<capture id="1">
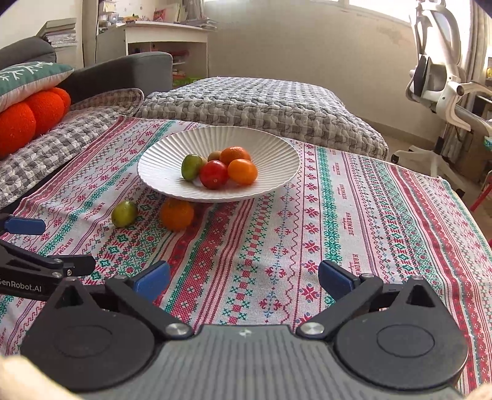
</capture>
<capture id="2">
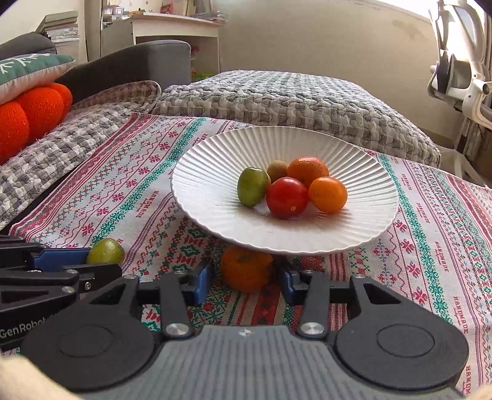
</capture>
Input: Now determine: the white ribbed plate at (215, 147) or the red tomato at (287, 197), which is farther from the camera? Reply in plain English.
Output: the white ribbed plate
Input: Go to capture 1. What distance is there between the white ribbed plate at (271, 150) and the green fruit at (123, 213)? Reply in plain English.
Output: They're about 22 cm apart.
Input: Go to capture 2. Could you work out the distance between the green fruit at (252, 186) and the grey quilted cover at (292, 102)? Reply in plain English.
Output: About 25 cm apart.
